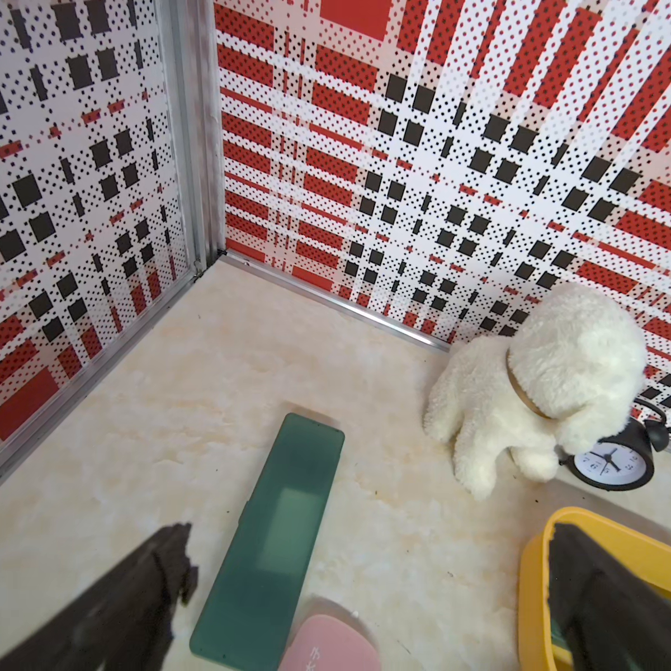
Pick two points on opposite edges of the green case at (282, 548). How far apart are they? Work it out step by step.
Physical size ≈ 6.8 cm
Endpoints: (236, 530), (309, 559)
Apparent size = √((309 − 236)² + (559 − 530)²) = 79 px
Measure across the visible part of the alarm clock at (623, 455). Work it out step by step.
Physical size ≈ 11.2 cm
Endpoints: (589, 484), (666, 419)
Apparent size = √((666 − 589)² + (484 − 419)²) = 101 px
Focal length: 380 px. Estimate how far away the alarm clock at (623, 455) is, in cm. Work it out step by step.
Depth = focal length × physical size / apparent size = 380 × 11.2 / 101 = 42.1 cm
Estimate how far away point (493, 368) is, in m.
0.40
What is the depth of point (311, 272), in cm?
59.1
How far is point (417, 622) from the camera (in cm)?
33.5
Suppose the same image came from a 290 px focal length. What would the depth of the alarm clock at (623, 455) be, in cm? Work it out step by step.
Depth = focal length × physical size / apparent size = 290 × 11.2 / 101 = 32.2 cm
